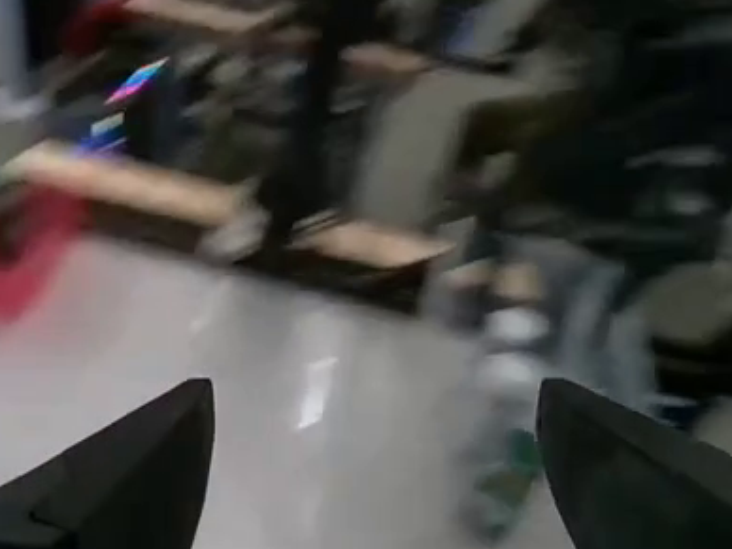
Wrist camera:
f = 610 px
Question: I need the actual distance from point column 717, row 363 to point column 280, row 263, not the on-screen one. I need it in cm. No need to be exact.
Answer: The 3D distance between point column 717, row 363 and point column 280, row 263 comes to 57 cm.

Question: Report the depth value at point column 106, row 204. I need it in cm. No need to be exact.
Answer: From where the picture was taken, point column 106, row 204 is about 80 cm away.

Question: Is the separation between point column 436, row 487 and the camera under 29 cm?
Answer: No

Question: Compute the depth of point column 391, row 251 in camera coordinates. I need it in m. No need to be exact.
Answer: From the viewpoint of this photo, point column 391, row 251 is 0.87 m away.

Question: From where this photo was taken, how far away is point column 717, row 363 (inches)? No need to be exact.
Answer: The depth of point column 717, row 363 is 31 in.

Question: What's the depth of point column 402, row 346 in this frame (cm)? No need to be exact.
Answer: Point column 402, row 346 appears at a camera distance of 73 cm.

